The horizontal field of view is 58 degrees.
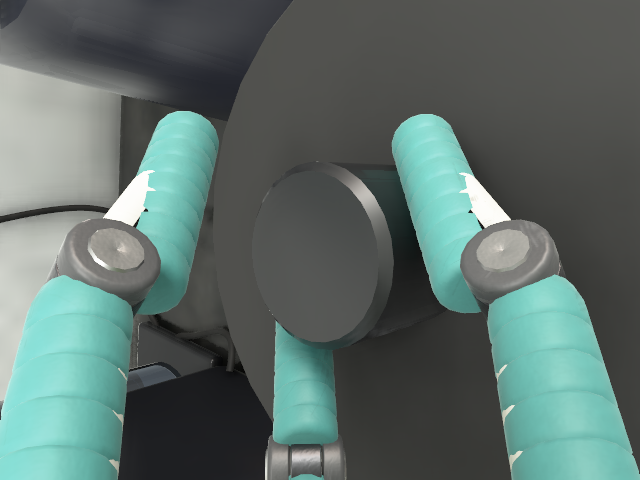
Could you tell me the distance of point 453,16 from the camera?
0.444ft

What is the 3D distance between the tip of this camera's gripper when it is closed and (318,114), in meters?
0.048

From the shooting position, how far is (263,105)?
0.180 m

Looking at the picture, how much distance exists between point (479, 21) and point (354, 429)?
4.38 inches

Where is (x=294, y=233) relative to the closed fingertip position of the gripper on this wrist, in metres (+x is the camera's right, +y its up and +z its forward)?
(-0.002, -0.002, -0.006)

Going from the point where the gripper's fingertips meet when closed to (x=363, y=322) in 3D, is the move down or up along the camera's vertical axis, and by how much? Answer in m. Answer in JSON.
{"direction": "down", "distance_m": 0.020}

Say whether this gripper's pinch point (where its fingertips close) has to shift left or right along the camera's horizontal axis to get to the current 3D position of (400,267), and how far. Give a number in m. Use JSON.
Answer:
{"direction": "right", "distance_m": 0.019}

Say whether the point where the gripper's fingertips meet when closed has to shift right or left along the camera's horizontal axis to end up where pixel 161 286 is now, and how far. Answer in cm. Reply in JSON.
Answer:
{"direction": "left", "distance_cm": 2.1}

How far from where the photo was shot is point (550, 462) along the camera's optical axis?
2.51 inches

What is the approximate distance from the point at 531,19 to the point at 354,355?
9.5 centimetres

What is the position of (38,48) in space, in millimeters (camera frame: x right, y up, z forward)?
(-125, 85, 258)

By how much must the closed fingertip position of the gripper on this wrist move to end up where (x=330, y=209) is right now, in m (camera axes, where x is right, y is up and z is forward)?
(0.005, 0.002, -0.013)

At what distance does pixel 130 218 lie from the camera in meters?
0.093

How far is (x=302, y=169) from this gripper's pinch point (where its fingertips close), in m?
0.013

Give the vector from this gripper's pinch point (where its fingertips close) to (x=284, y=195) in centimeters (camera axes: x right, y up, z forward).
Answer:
(-0.4, 0.6, -0.4)

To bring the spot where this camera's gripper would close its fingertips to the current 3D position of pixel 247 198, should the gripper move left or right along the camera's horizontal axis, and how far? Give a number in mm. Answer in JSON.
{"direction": "left", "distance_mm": 20}

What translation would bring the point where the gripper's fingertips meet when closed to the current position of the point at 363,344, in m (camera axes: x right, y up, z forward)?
(0.015, -0.033, 0.030)

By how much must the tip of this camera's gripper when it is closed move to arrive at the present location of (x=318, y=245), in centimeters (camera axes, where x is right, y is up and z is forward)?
(0.3, -0.5, -1.0)

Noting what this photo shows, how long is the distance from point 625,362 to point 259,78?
12.7cm

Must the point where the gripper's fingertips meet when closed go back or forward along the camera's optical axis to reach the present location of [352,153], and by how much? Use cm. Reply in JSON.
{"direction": "forward", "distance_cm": 2.8}
